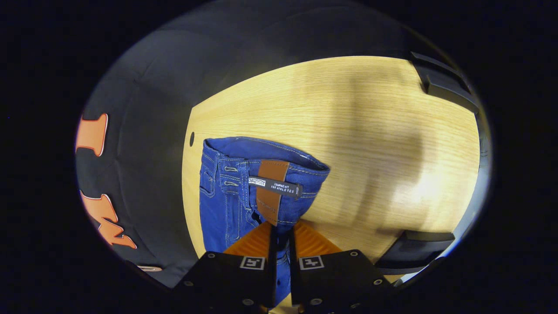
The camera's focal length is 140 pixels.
Q1. What depth would a depth sensor at the camera report for pixel (345, 248)? Tell me briefly.
A1. 10.1 cm from the camera.

Q2. Can you tell how far pixel (317, 90) is from the camera? Tell me briefly.
A2. Estimated at 13.4 cm.

Q3. Can you estimate how far pixel (376, 176) is from pixel (353, 200)? Tell me briefly.
A3. Roughly 3.1 cm.

Q4. Tell me how far into the scene pixel (259, 206) sits, measured from the camera. Tell me briefly.
A4. Roughly 13.3 cm.

Q5. Give the depth of pixel (376, 176) relative to the camera. Tell me briefly.
A5. Estimated at 9.5 cm.

Q6. How far into the scene is pixel (353, 200), counting from the camera? Tell me briefly.
A6. Maybe 10.5 cm.

Q7. Distance from pixel (364, 232) to pixel (345, 248)? Tell me briefly.
A7. Looks like 2.9 cm.

Q8. If I'm looking through this camera, how far away is pixel (359, 182)? Answer in a sentence.
A8. It's roughly 10.4 cm from the lens.

